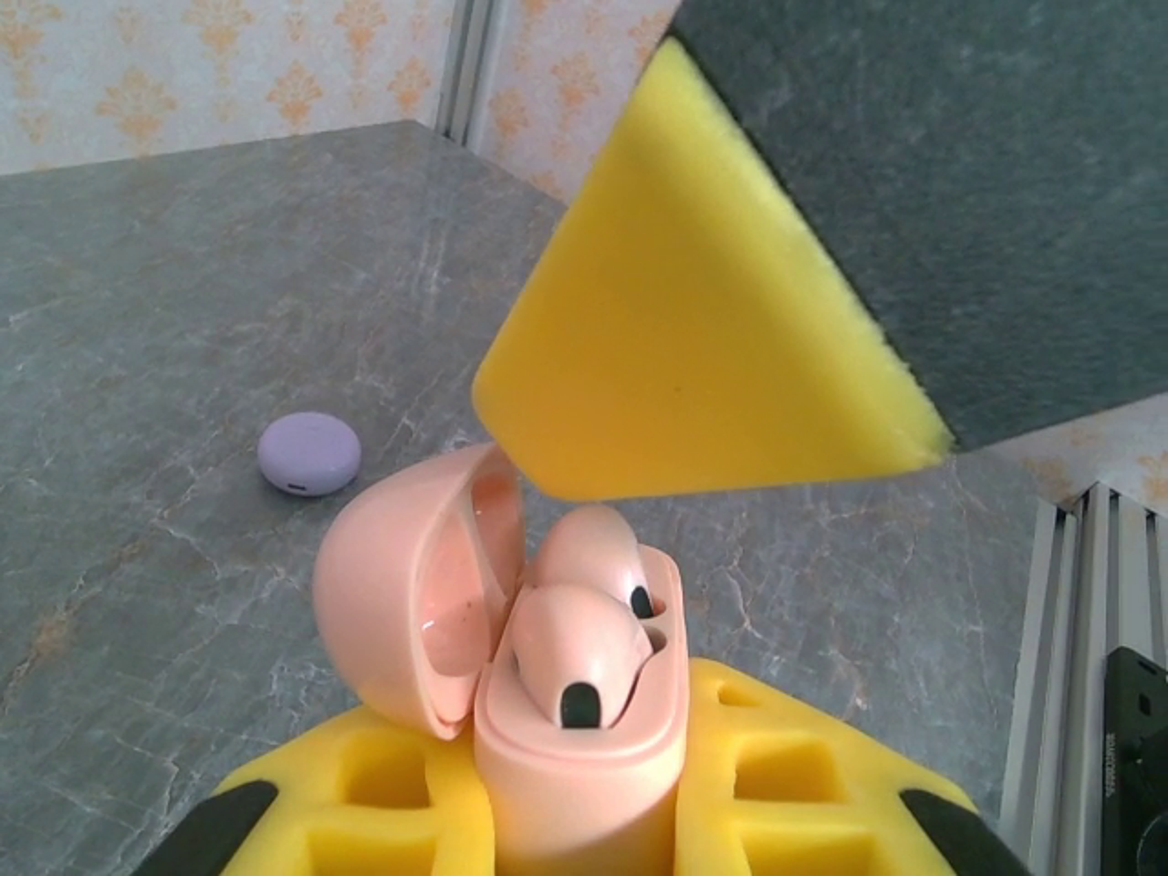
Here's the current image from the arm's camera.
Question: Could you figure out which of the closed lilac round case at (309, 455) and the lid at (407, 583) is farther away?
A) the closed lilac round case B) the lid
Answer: A) the closed lilac round case

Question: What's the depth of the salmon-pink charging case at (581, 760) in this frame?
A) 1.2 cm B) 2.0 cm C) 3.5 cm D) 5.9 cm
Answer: D) 5.9 cm

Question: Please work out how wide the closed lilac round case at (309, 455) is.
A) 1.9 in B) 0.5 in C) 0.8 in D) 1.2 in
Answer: A) 1.9 in

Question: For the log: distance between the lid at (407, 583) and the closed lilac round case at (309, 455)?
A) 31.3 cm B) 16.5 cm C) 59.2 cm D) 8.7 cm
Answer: A) 31.3 cm

